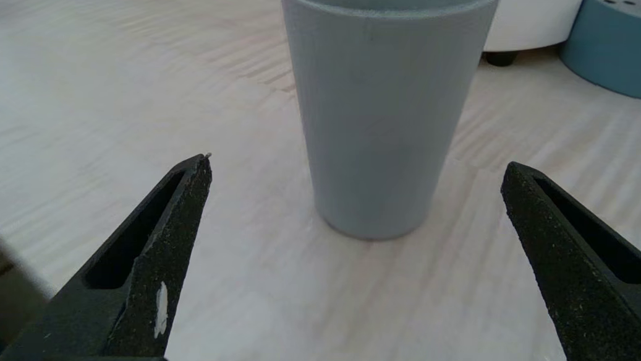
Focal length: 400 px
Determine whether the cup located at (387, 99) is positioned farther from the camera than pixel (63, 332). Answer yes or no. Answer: Yes.
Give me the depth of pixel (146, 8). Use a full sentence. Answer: As far as I can tell, pixel (146, 8) is 48.0 cm from the camera.
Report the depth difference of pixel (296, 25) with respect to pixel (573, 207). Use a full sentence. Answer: Taking pixel (573, 207) as the reference, pixel (296, 25) is farther away by 4.1 cm.
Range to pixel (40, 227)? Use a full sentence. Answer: Pixel (40, 227) sits 22.6 cm from the camera.
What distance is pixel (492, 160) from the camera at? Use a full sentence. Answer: The depth of pixel (492, 160) is 24.7 cm.
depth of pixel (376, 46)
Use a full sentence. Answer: In camera coordinates, pixel (376, 46) has a depth of 13.3 cm.
